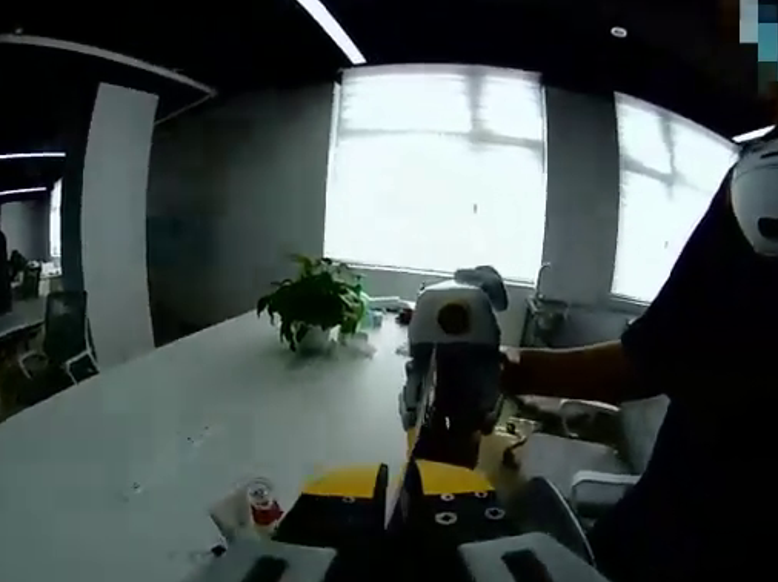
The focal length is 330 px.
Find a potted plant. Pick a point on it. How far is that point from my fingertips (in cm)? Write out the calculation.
Where the fingertips would meet: pixel (374, 439), depth ≈ 12.4 cm
Potted plant: pixel (315, 303), depth ≈ 110.8 cm
Ahead = object depth - fingertip depth = 110.8 - 12.4 = 98.4 cm
Right of the fingertips ≈ -22.2 cm
Down from the fingertips ≈ -8.9 cm
Distance = √(ahead² + right² + down²) = √(98.4² + (-22.2)² + (-8.9)²) = 101.3 cm
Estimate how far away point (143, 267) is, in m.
2.405
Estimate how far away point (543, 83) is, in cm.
183.1
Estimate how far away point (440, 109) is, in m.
2.179
